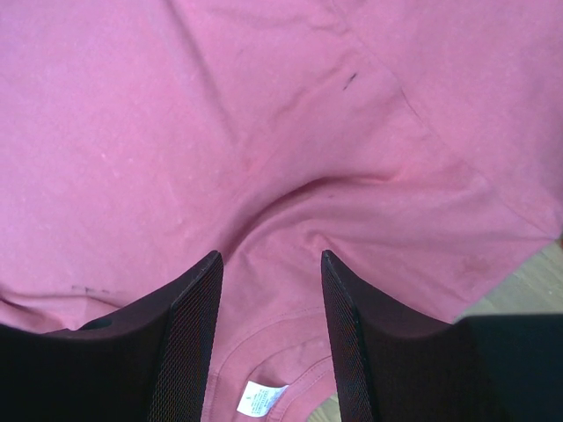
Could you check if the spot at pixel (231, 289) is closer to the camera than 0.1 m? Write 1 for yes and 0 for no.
0
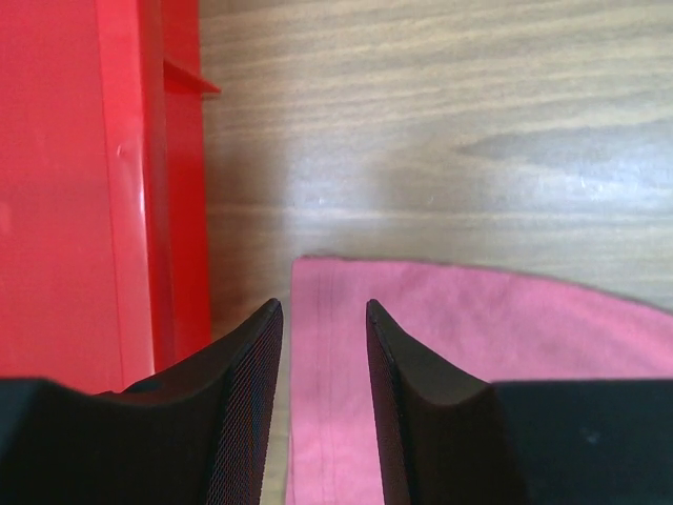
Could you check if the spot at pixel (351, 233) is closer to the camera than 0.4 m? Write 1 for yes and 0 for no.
1
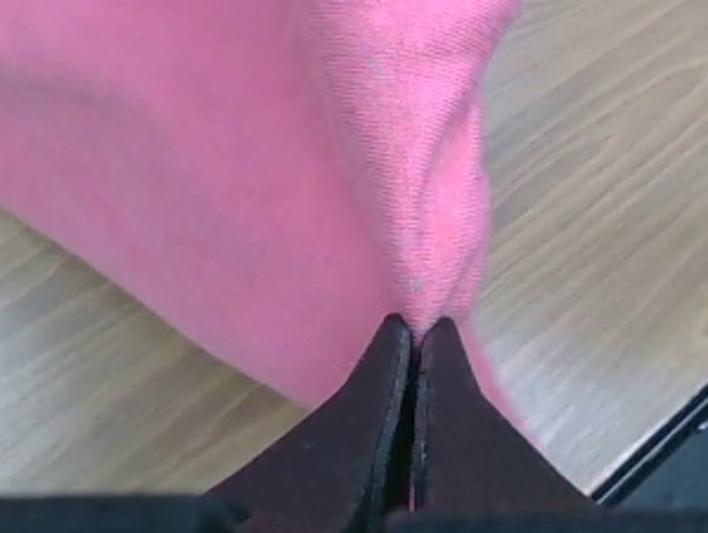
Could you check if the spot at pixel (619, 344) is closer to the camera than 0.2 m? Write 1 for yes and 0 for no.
0
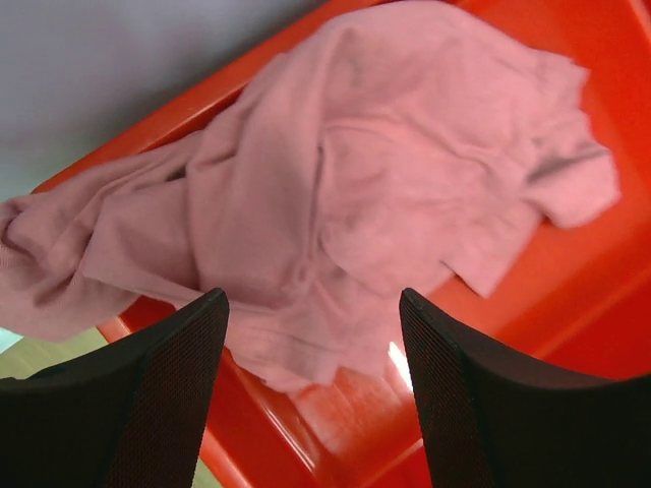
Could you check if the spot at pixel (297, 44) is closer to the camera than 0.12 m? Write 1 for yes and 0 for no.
0
